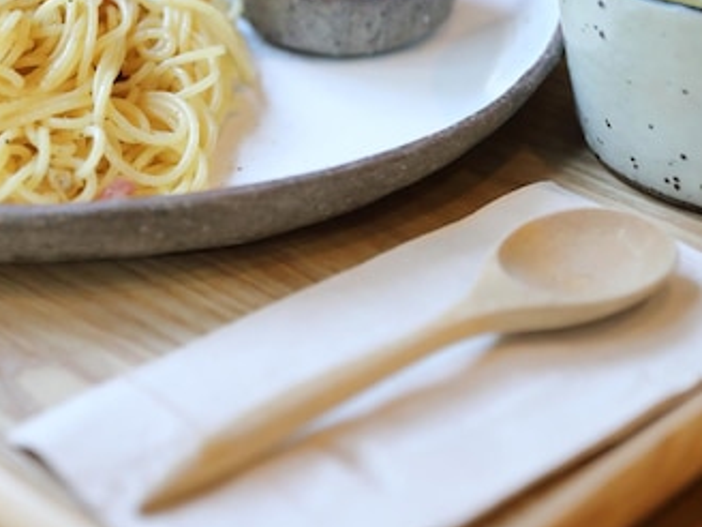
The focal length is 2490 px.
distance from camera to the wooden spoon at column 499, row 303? 60.3 cm.
